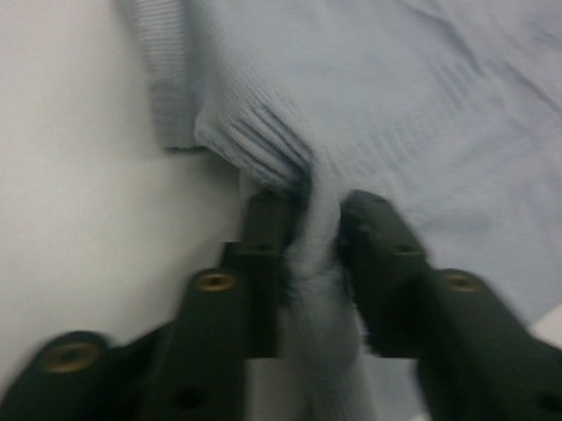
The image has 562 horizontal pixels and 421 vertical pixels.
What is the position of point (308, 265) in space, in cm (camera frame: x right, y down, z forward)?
(0.7, 1.4, 9.5)

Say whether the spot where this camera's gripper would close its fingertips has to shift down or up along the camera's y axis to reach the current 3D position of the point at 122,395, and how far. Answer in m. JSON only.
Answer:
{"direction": "down", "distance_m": 0.022}

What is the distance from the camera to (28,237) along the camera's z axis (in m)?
0.13

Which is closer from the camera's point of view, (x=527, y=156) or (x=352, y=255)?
(x=352, y=255)

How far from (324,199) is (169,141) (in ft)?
0.26

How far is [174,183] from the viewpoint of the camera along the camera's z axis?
0.14 meters

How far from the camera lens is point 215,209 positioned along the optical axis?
141 millimetres

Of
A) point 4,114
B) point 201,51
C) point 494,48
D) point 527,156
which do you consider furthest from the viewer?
point 494,48

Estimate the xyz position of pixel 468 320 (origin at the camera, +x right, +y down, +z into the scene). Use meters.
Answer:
(0.030, 0.018, 0.062)

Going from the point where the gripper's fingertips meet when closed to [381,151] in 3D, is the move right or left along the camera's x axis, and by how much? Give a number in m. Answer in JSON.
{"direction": "right", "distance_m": 0.032}

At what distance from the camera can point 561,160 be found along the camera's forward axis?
0.577 ft

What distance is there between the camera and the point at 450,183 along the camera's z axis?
15.7cm

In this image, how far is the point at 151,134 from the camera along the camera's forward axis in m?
0.15

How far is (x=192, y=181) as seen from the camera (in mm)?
146

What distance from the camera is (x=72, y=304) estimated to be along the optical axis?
0.384 ft

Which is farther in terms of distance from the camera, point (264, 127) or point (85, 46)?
point (85, 46)

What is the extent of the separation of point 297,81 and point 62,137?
3.83 inches

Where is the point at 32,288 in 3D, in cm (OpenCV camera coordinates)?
(-7.7, 2.4, 11.7)

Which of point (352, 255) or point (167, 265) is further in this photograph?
point (167, 265)

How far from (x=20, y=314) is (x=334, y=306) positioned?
0.306 feet

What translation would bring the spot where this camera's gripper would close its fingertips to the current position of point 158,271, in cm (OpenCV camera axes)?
(-5.0, 1.2, 1.3)

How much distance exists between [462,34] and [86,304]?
215 millimetres

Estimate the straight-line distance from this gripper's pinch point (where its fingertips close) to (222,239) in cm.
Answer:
3.8

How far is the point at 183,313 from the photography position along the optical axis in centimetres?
6.3

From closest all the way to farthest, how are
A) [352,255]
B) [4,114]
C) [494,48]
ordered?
1. [352,255]
2. [4,114]
3. [494,48]

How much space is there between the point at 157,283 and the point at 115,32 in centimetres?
13.1

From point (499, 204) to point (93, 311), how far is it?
0.517 ft
